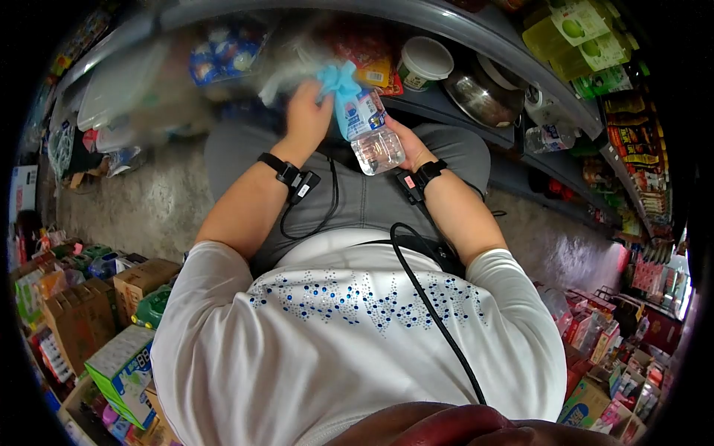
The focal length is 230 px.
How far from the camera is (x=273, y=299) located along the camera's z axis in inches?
8.08

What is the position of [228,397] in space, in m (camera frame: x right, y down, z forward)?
(-0.104, 0.128, 0.127)

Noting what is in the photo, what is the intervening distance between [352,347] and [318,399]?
6.0cm

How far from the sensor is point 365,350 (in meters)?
0.19

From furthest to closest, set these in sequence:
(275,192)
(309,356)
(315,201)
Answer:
(315,201) → (275,192) → (309,356)

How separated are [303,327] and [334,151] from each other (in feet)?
1.29

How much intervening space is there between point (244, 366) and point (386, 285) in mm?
182

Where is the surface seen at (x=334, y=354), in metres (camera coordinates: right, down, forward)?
(-0.021, 0.103, 0.181)

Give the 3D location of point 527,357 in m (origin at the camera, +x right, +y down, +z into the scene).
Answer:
(0.172, 0.123, 0.160)

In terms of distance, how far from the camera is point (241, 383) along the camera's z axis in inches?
5.41

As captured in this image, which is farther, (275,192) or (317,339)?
(275,192)

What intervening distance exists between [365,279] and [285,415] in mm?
172

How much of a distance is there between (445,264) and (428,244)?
0.175ft

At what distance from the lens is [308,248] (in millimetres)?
391

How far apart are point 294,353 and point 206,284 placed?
0.459 feet

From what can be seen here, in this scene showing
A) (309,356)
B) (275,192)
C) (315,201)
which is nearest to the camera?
(309,356)

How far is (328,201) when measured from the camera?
0.45 meters

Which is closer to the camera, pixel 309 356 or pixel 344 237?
pixel 309 356

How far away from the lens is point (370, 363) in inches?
7.07

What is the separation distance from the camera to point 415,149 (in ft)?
1.39

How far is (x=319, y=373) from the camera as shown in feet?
0.53

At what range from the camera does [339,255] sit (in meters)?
0.34

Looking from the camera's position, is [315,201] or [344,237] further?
[315,201]
